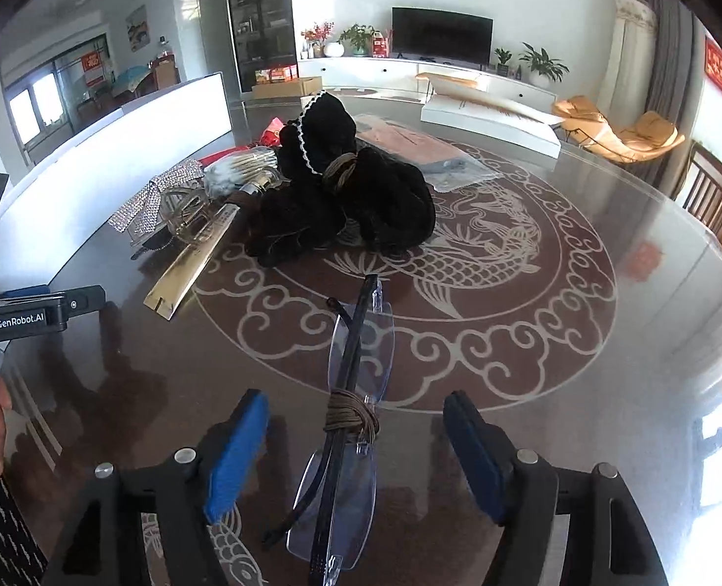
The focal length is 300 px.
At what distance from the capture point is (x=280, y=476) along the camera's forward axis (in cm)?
10.6

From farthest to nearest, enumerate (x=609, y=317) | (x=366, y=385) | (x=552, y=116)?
(x=552, y=116)
(x=609, y=317)
(x=366, y=385)

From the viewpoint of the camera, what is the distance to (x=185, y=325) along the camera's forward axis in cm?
15.7

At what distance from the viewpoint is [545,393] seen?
0.127 metres

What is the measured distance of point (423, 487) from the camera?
103mm

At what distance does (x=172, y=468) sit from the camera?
5.8cm

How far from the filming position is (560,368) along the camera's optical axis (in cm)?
13.5

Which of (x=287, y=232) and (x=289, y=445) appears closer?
(x=289, y=445)

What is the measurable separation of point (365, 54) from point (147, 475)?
3111 mm

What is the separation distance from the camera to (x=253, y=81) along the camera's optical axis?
2.609 meters

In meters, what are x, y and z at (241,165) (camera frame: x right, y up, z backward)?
(-0.101, 0.111, -0.229)

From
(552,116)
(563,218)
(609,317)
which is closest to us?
(609,317)

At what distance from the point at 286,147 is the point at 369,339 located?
0.401 feet

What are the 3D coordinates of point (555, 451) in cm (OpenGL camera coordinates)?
(9.3, -7.3, -10.7)

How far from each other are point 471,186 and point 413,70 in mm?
2663

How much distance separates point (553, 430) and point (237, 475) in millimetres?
138

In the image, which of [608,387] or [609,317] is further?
[609,317]

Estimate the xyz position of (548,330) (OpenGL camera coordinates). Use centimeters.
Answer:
(11.0, -2.0, -15.2)

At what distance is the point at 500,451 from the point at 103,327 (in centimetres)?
23.8

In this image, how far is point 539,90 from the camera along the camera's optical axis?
180.1 cm

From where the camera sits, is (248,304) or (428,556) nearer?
(428,556)

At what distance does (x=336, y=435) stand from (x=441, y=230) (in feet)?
0.528

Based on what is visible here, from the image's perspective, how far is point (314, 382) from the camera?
135 mm
